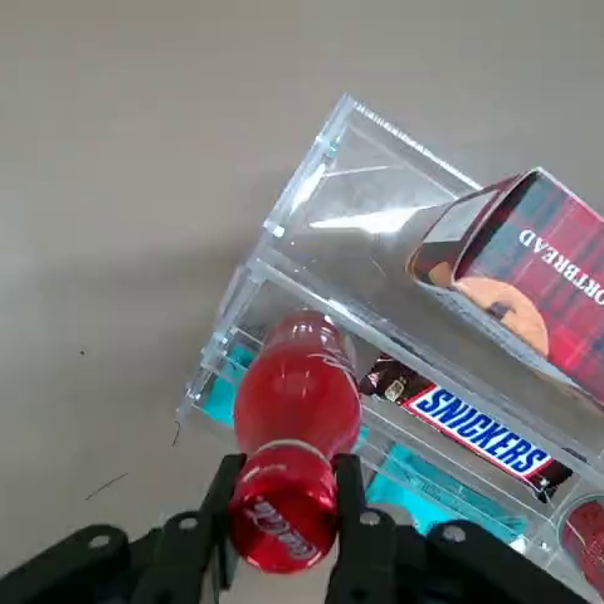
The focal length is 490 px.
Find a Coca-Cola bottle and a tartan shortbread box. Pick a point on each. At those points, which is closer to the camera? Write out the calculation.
Coca-Cola bottle: at (295, 403), depth: about 16.4 cm
Tartan shortbread box: at (584, 296), depth: about 13.5 cm
Comparison: 13.5 < 16.4
Closer to the camera: tartan shortbread box
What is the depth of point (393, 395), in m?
0.284
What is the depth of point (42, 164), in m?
0.356
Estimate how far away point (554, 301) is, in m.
0.135
